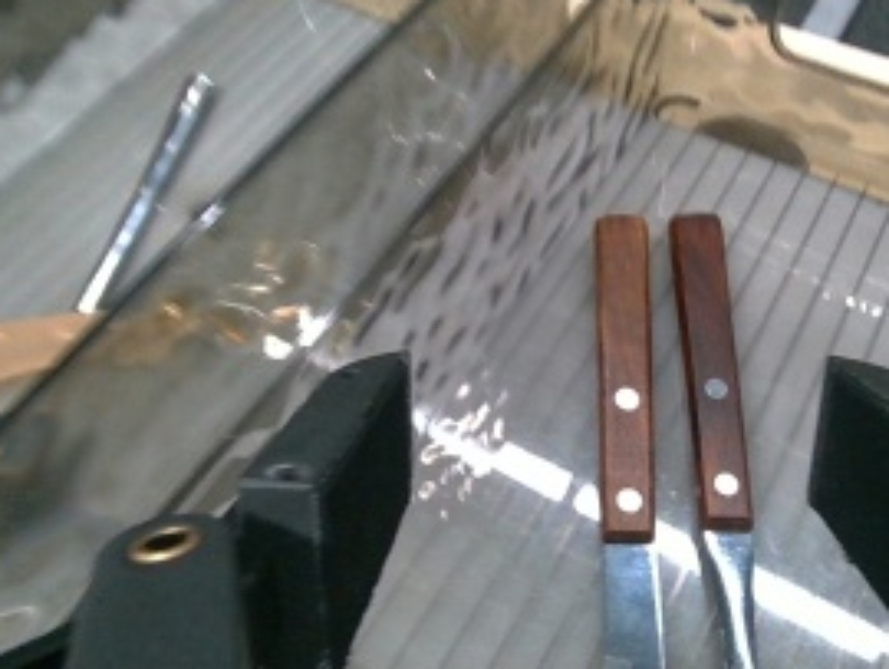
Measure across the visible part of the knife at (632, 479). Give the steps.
Real size ≈ 1.3 cm
Opposite edges: (599, 480), (652, 479)
Size in pixels = √((652 - 599)² + (480 - 479)²) = 53 px
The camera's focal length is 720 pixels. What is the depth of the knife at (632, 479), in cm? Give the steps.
Distance = focal length · real size / size in pixels = 720 · 1.3 / 53 = 17.7 cm
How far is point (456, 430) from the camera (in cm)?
20.1
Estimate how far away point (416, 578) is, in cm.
18.3
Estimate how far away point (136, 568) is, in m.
0.061
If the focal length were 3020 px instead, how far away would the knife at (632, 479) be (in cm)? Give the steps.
Distance = focal length · real size / size in pixels = 3020 · 1.3 / 53 = 74.1 cm
